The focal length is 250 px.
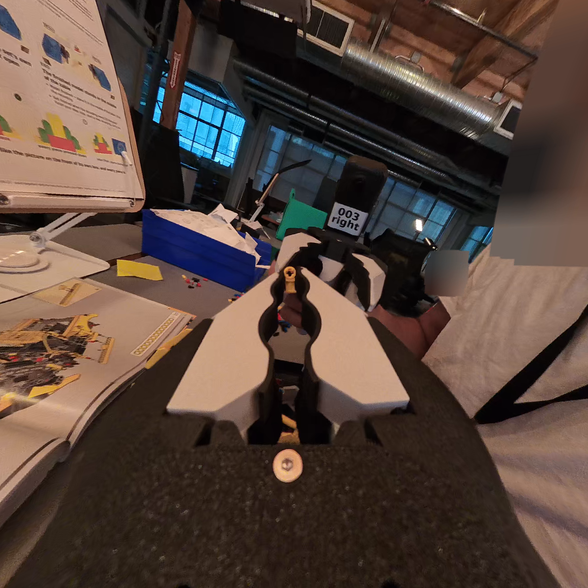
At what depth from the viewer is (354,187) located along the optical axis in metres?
0.26

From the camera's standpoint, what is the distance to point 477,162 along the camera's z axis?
185.73 inches

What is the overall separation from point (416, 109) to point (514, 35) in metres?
1.02

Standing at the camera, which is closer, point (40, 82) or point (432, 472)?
point (432, 472)

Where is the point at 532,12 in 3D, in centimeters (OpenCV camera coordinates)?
(203.6, -240.2, 210.7)

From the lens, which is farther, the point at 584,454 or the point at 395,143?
the point at 395,143

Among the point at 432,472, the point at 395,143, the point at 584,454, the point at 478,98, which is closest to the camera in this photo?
the point at 432,472

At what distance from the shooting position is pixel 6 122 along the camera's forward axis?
0.27m

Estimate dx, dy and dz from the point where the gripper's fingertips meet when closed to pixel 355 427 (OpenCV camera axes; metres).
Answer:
(0.015, 0.046, -0.093)

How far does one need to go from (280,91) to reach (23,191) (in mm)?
6066

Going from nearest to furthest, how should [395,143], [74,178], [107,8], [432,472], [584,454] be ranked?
[432,472] → [584,454] → [74,178] → [107,8] → [395,143]

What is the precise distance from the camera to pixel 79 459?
198 mm

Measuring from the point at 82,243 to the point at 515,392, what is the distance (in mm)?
761

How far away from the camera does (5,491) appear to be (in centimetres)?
14.5

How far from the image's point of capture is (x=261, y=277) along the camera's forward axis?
705 mm

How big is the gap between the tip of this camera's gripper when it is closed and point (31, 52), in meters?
0.44

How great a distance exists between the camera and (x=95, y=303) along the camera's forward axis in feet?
1.21

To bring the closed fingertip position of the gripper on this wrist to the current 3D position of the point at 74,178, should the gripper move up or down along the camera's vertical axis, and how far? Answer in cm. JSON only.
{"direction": "up", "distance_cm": 14.7}

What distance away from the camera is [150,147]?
1249 millimetres

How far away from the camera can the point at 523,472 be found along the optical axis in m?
0.23

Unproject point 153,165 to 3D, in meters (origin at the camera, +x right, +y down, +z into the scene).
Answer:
(-0.727, -0.665, 1.275)

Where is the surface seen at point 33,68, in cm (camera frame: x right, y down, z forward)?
(-31.3, -27.1, 29.6)

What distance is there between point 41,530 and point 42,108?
1.428 ft

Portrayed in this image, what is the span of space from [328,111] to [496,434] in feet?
19.21

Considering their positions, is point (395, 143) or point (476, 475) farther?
point (395, 143)

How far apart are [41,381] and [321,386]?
0.890 ft

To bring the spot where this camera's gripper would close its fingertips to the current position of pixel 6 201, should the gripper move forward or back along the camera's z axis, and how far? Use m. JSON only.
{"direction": "forward", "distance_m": 0.103}
